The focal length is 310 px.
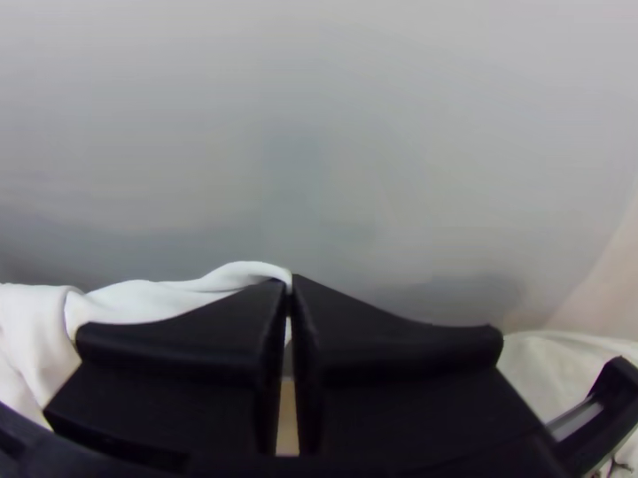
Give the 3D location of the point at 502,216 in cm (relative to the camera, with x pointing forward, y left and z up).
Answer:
(31.8, -22.2, 2.0)

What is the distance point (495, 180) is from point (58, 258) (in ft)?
1.840

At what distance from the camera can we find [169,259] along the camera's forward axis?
1.045 ft

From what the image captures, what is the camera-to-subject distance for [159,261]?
0.319 meters

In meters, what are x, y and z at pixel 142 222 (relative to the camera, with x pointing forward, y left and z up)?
(0.284, 0.186, 0.013)

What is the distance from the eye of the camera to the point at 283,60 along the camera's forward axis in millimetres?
199

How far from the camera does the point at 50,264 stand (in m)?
0.315

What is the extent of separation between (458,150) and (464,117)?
0.033 m

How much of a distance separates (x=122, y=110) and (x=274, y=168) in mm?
149

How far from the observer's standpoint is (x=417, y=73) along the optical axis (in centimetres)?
21.2

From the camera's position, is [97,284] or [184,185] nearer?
[184,185]

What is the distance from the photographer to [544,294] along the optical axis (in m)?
0.446

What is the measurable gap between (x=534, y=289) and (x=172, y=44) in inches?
23.77

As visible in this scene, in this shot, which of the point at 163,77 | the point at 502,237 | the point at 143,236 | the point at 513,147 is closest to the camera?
the point at 163,77

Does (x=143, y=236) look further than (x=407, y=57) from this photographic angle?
Yes

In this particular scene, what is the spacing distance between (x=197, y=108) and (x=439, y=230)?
0.894ft

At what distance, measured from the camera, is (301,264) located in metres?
0.333

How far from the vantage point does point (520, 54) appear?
0.644ft

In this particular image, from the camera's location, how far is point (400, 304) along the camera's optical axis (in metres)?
0.395

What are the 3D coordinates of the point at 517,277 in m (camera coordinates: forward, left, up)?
(0.399, -0.308, -0.068)

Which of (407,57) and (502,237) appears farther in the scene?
(502,237)

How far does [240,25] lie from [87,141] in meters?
0.185

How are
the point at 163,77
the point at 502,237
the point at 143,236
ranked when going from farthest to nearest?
the point at 502,237 > the point at 143,236 > the point at 163,77
